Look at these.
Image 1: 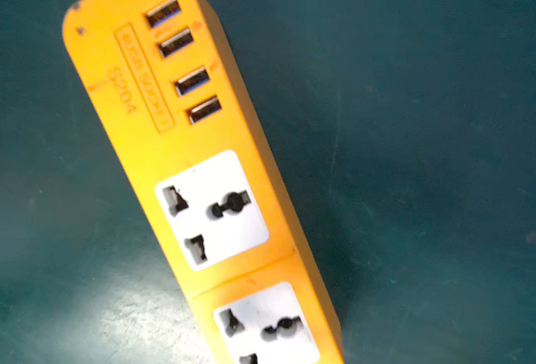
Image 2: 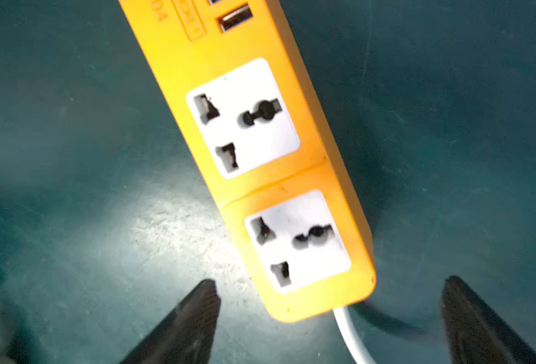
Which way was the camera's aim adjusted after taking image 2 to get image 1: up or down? Up.
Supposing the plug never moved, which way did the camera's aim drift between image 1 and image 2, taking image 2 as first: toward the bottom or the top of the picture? The top.
